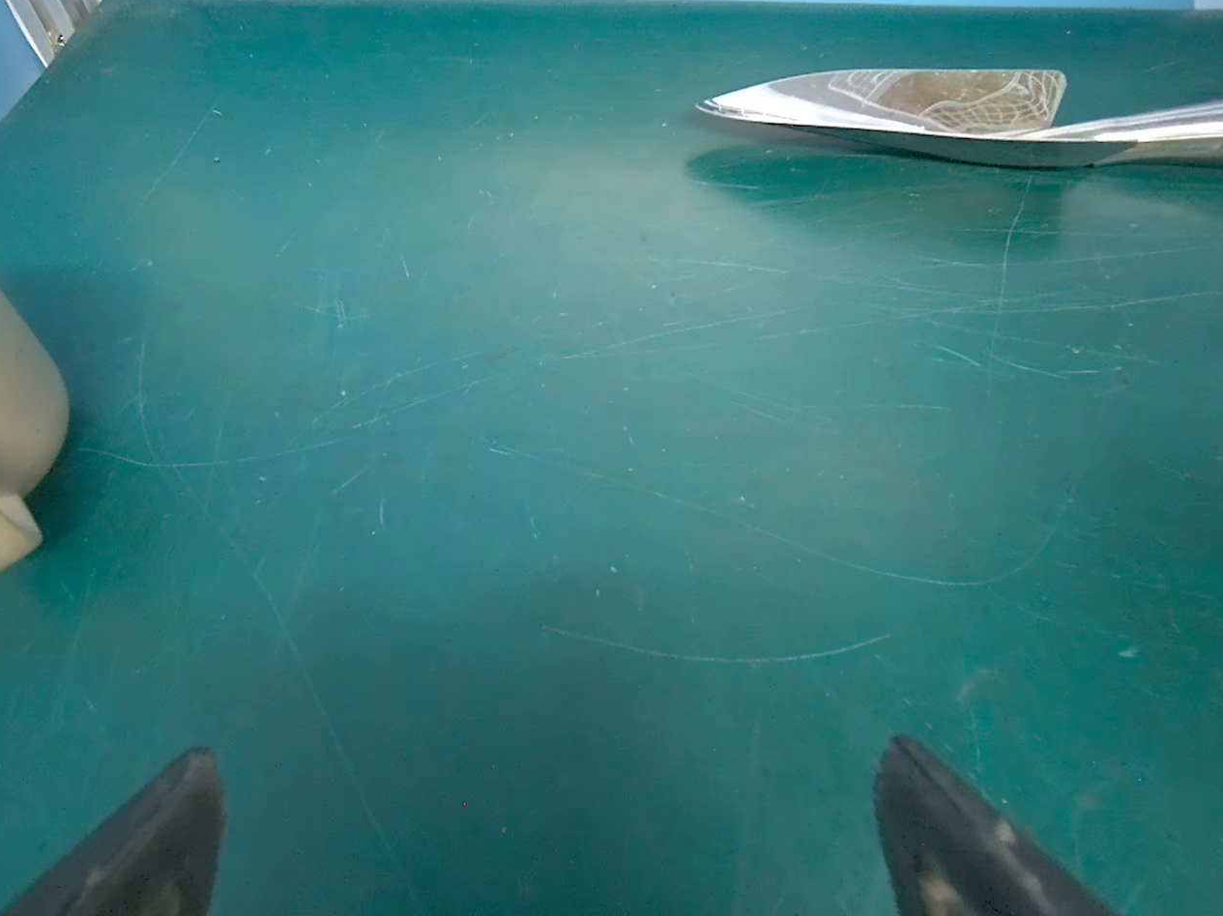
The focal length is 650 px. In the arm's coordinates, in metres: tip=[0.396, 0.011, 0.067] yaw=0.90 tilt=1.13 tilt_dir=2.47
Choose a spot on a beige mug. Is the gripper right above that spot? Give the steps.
Beige mug: pixel (15, 378)
Spot straight below the gripper: (543, 823)
Gap right in the picture ≈ -0.132 m
Gap up in the picture ≈ 0.087 m
Picture right, in the arm's axes = (cos(yaw), sin(yaw)) = (cos(0.90), sin(0.90)) = (0.622, 0.783)
Picture up, in the arm's axes = (-sin(yaw), cos(yaw)) = (-0.783, 0.622)
Move = gap right * picture right + gap up * picture up = -0.132 * (0.622, 0.783) + 0.087 * (-0.783, 0.622) = (-0.150, -0.049) m
New position = tip + move = (0.396, 0.011) + (-0.150, -0.049) = (0.246, -0.038) m
Length of the move = sqrt((-0.150)^2 + (-0.049)^2) = 0.158 m
Lined up (within 0.02 m)? 0.158 >= 0.02, so no
